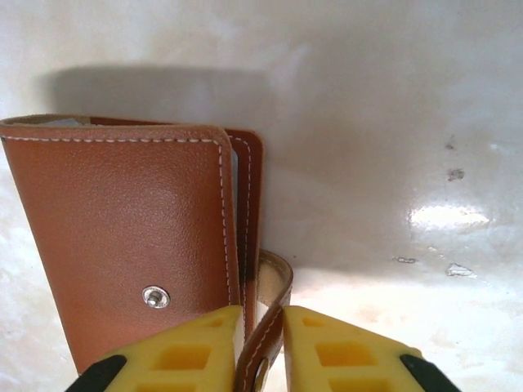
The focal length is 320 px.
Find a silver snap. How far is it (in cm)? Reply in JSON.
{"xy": [157, 298], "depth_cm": 10.1}
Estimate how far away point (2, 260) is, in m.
0.142
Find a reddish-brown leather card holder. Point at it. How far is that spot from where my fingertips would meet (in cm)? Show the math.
Where the fingertips would meet: at (263, 320), depth ≈ 9.3 cm
Reddish-brown leather card holder: at (133, 212), depth ≈ 8.9 cm
Forward = object depth - fingertip depth = 8.9 - 9.3 = -0.4 cm
Right of the fingertips ≈ -3.6 cm
Down from the fingertips ≈ -3.2 cm
Total distance = √(forward² + right² + down²) = √((-0.4)² + (-3.6)² + (-3.2)²) = 4.8 cm
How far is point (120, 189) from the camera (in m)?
0.086
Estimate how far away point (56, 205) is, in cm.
9.2
